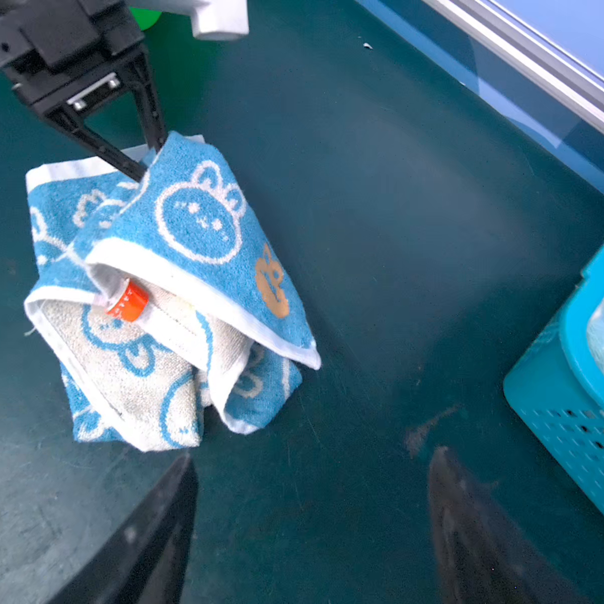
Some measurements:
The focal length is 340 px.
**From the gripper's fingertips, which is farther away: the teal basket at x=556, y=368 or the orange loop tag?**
the teal basket

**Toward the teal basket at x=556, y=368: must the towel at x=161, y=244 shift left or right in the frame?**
right

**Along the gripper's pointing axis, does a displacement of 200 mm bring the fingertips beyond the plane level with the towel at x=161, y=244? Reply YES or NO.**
YES

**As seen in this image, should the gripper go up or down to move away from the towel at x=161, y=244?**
down

